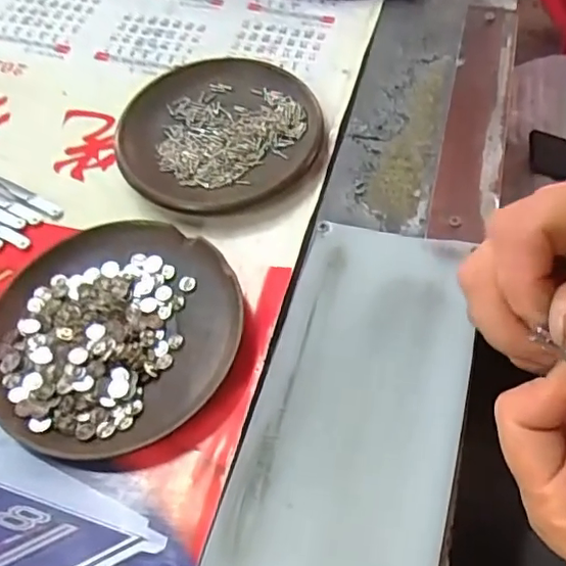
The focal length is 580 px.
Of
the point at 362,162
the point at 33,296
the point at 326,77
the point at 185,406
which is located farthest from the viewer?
the point at 326,77

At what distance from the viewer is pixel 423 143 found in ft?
1.136

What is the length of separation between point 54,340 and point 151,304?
4.4cm

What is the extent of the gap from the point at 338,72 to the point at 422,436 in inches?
9.59

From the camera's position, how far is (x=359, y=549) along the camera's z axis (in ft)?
0.773

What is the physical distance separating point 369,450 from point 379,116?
207 mm

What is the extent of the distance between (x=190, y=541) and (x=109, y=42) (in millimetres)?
326

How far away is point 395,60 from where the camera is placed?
38.1 cm

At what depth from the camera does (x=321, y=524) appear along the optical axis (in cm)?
24.1

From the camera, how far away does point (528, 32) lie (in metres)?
1.325

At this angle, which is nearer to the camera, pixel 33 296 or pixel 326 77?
pixel 33 296

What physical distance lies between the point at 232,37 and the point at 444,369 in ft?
0.914

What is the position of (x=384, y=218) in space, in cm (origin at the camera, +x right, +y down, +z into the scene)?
(5.9, -3.7, 32.4)

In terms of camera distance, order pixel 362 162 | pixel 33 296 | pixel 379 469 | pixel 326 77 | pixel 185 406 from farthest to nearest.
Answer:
pixel 326 77 → pixel 362 162 → pixel 33 296 → pixel 185 406 → pixel 379 469

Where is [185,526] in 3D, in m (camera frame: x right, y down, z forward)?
(-0.038, 0.102, 0.257)

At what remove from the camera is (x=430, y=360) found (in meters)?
0.267

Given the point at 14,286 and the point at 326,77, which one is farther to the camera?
the point at 326,77

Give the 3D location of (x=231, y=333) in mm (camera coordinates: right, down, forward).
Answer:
(-22, 24, 288)

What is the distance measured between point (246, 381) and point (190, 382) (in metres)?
0.025

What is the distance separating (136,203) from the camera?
0.342 metres

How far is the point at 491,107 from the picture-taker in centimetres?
35.3

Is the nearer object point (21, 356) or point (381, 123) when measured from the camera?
point (21, 356)

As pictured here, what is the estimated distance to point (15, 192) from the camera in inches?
14.07
